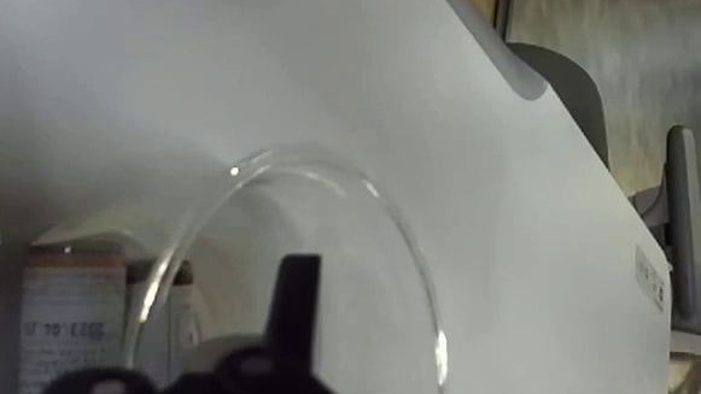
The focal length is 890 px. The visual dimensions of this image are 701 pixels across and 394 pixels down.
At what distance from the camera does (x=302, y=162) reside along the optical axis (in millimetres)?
317

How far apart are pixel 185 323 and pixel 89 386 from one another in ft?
0.364

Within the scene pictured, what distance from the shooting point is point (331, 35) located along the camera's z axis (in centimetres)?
33.9

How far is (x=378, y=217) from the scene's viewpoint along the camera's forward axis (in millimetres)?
352

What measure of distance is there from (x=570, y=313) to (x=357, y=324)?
0.260 m

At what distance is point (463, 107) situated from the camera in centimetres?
43.5

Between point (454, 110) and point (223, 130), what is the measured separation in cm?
17.1

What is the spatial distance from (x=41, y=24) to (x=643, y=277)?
0.580m

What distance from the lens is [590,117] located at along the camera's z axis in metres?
1.495

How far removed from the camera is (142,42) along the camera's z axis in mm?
257

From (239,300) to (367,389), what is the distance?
0.078 metres

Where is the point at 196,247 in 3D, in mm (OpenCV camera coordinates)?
(-45, 15, 260)

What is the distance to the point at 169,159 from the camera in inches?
10.31

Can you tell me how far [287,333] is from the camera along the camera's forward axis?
0.131m

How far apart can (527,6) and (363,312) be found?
231.3cm

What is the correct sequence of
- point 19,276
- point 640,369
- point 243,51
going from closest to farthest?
point 19,276 < point 243,51 < point 640,369

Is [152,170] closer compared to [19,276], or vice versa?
[19,276]

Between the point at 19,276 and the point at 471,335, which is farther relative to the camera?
the point at 471,335

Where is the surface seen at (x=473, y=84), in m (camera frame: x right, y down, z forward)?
(0.062, -0.057, 0.448)

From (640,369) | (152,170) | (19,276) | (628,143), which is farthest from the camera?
(628,143)

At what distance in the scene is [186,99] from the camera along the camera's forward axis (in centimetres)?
27.0

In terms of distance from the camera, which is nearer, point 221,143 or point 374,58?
point 221,143

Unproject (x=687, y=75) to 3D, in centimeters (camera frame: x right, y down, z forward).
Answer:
(159.4, -57.7, 417.7)
